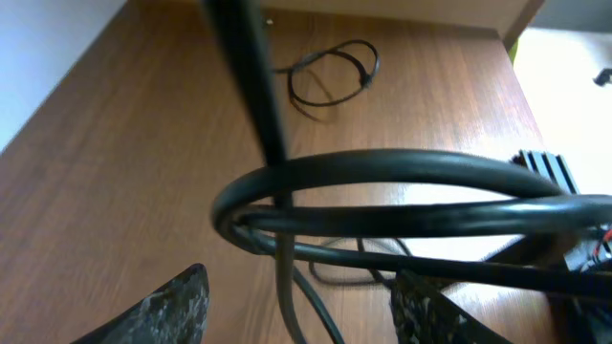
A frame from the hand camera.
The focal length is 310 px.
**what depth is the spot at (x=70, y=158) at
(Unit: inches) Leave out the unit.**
17.4

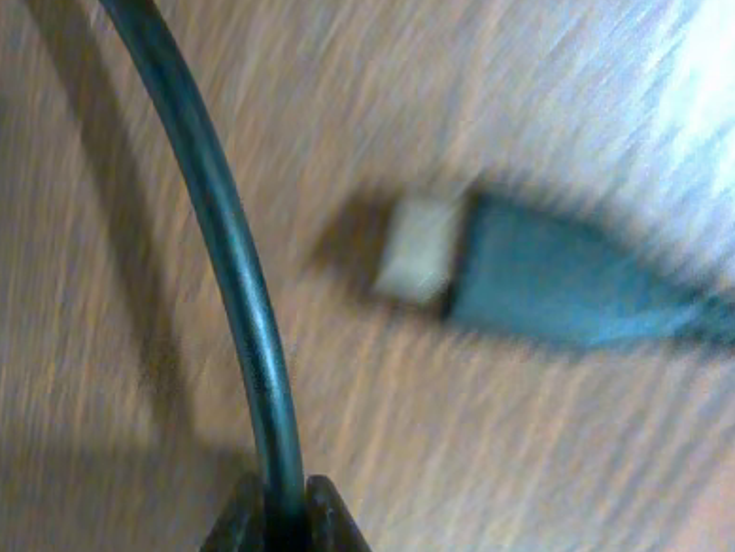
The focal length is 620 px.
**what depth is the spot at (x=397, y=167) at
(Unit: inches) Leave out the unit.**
3.7

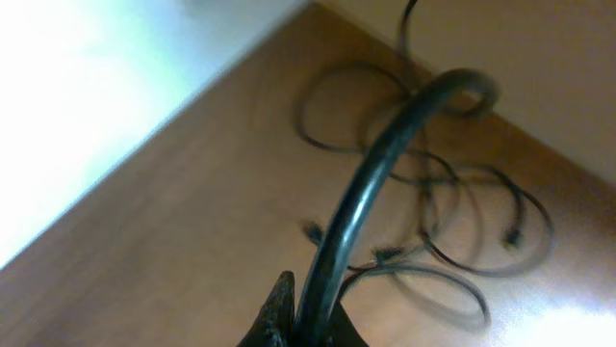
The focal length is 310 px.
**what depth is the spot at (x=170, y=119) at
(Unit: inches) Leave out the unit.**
23.5

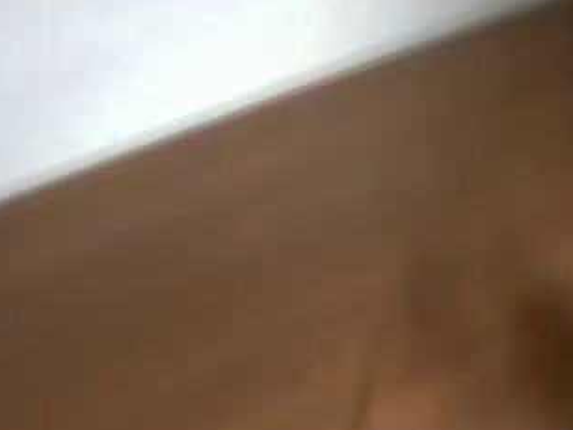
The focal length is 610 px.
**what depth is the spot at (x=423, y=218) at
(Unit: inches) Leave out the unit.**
27.3

